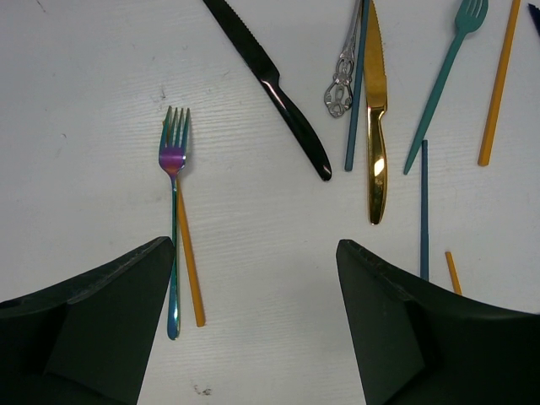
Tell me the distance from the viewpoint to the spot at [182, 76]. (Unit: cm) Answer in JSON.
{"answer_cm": 29.0}
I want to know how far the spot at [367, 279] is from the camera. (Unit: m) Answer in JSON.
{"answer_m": 0.106}
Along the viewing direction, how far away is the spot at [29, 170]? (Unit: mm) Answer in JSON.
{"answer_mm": 294}
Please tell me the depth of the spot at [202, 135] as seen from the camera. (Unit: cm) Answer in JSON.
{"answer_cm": 29.3}
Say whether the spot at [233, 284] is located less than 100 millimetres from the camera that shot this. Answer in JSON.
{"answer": false}
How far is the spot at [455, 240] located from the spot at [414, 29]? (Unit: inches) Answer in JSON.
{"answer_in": 7.6}
